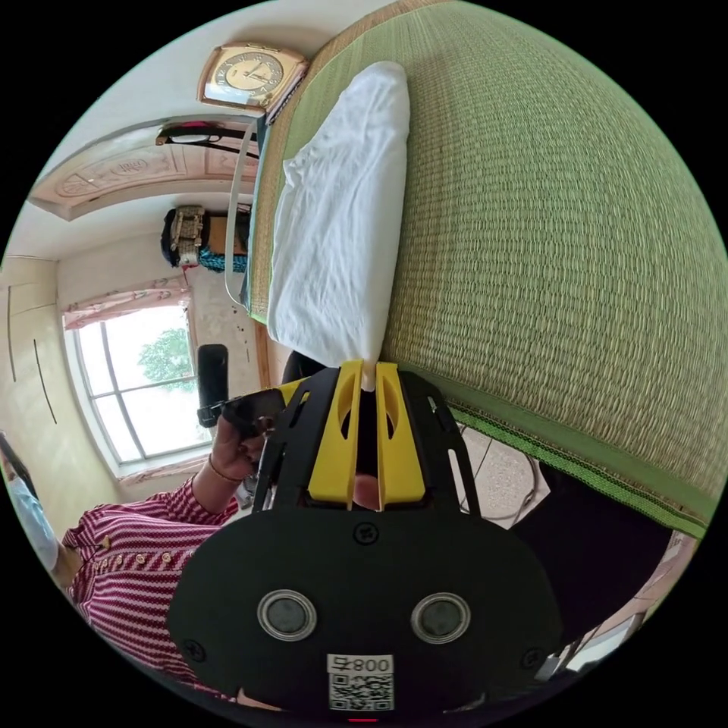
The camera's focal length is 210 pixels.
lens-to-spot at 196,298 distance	226 cm
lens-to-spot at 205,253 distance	165 cm
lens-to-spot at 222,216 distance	168 cm
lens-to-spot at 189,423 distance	281 cm
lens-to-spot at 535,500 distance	57 cm
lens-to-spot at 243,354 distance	294 cm
